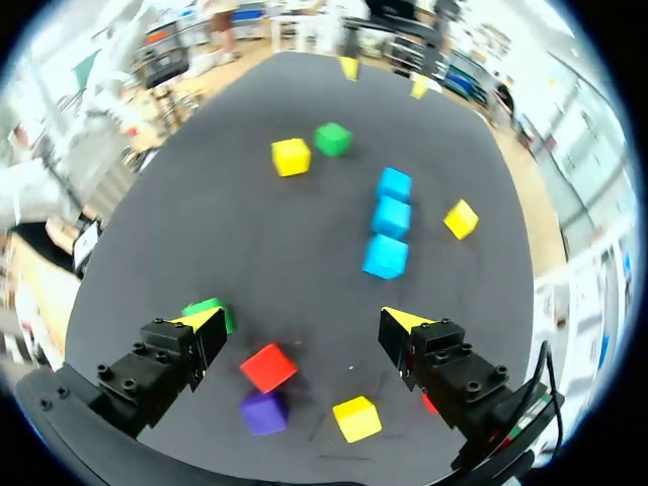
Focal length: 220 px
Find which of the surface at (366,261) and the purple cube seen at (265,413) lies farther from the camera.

The surface at (366,261), I'd say.

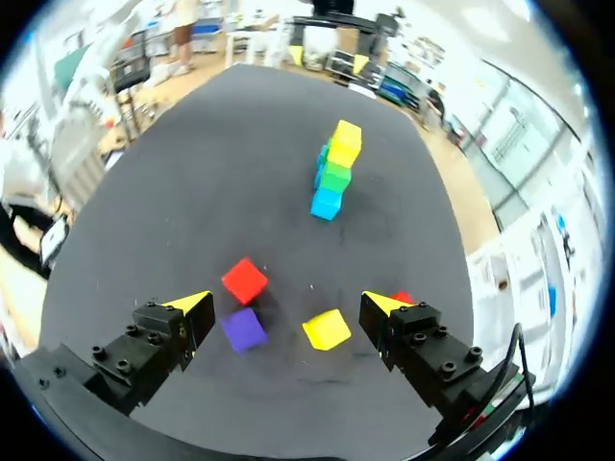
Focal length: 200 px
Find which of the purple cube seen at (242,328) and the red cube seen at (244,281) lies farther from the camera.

The red cube, I'd say.

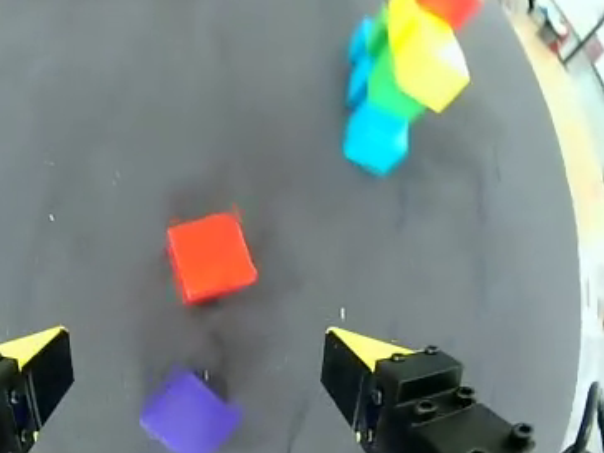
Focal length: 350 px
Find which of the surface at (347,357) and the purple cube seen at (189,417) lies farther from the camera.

The purple cube seen at (189,417), I'd say.

